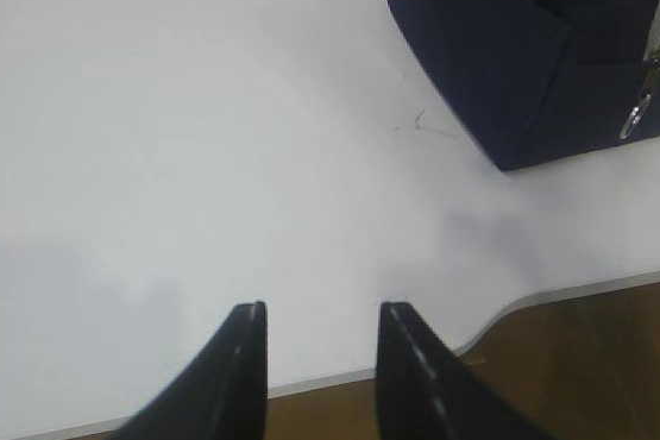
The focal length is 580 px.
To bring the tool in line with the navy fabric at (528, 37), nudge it right.
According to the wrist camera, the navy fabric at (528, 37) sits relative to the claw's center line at 0.04 meters up.
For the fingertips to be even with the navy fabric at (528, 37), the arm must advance 0.24 meters.
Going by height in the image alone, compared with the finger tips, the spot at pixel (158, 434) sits lower.
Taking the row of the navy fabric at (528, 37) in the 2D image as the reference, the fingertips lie below it.
